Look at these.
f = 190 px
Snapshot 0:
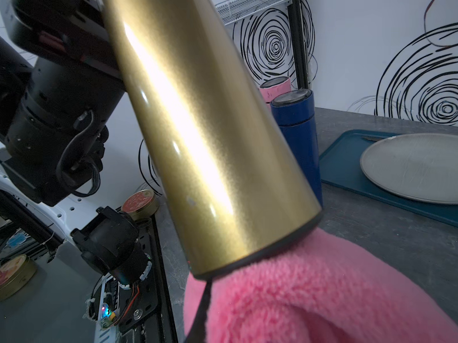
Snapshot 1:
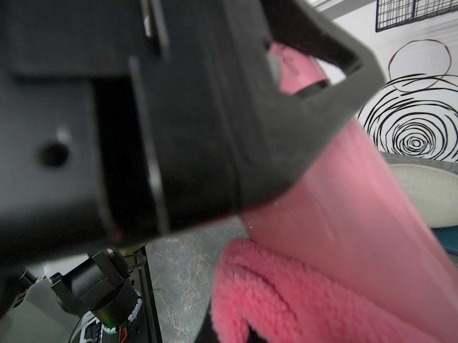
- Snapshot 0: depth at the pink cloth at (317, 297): 5.6 cm
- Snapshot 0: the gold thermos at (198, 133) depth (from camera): 7.7 cm
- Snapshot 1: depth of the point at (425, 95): 47.6 cm
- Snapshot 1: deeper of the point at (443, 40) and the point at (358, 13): The point at (358, 13)
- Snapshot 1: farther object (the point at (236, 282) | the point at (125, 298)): The point at (125, 298)
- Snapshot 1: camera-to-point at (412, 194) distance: 38.8 cm
